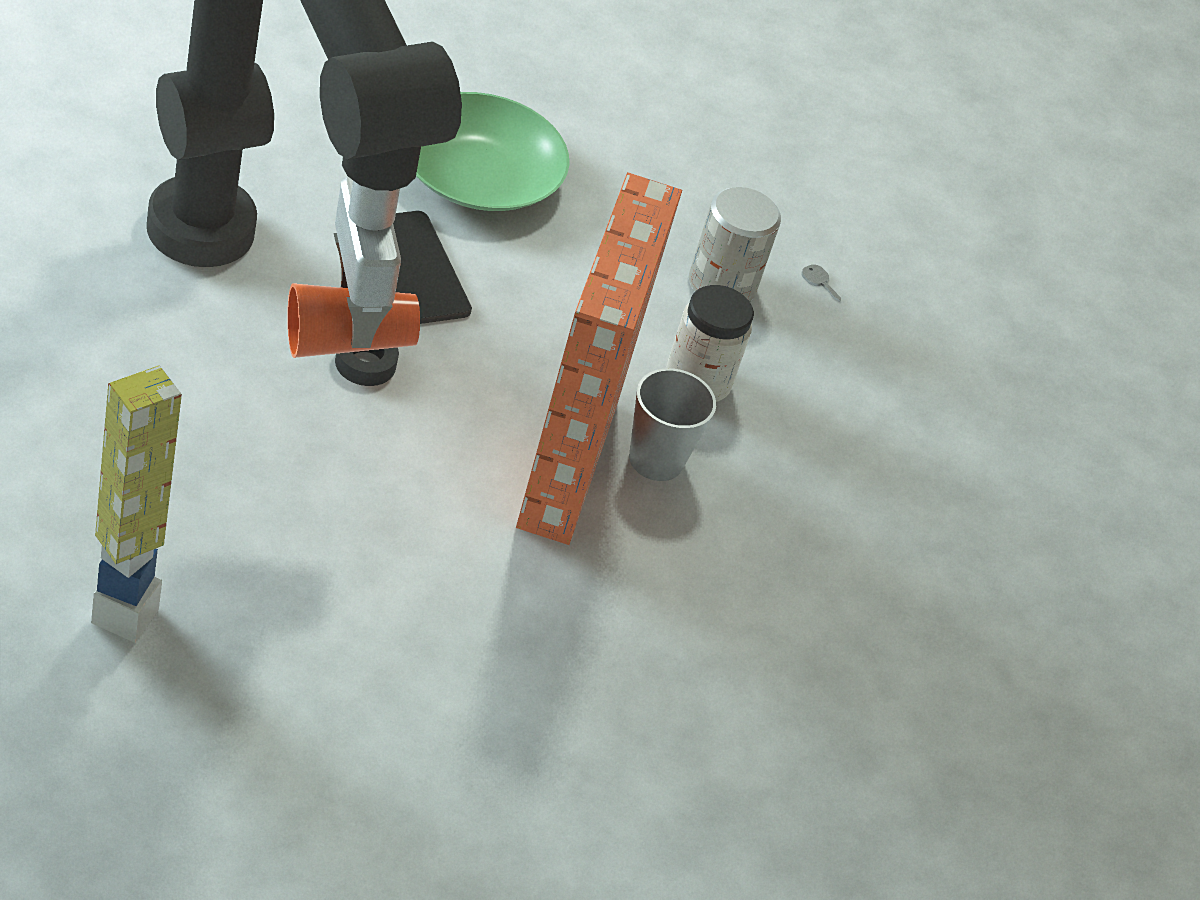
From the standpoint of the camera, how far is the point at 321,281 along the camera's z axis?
2.529m

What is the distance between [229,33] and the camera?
2315mm

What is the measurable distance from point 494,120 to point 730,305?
1.359ft

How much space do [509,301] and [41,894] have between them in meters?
0.836

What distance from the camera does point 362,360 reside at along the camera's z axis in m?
2.466

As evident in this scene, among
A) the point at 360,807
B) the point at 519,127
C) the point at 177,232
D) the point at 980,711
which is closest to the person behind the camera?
the point at 360,807

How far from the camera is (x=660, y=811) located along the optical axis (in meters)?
2.176

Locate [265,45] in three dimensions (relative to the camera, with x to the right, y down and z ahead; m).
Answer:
(-0.368, -0.445, 2.758)

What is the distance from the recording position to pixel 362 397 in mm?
2433

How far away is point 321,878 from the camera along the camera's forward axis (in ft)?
6.766

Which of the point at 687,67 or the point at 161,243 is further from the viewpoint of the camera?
the point at 687,67

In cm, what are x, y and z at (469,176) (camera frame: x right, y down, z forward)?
(-13.9, -29.2, 267.5)

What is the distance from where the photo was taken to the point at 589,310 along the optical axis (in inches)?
84.86

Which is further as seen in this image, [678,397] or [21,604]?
[678,397]

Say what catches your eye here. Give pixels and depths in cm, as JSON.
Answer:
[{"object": "key", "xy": [818, 278], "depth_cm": 267.9}, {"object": "cup", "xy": [668, 421], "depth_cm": 245.5}]

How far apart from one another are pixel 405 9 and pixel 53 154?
0.480m

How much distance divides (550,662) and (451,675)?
0.307 ft

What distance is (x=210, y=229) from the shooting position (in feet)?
8.189
